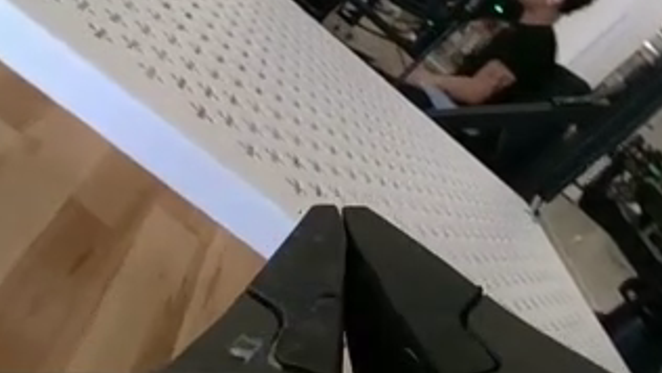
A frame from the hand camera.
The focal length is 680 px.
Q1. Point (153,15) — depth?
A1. around 18.9 centimeters

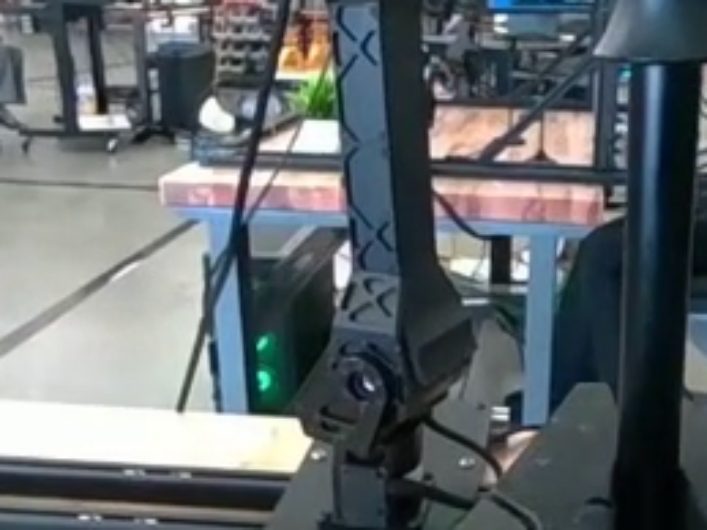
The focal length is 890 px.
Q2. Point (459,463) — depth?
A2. around 59.0 centimeters

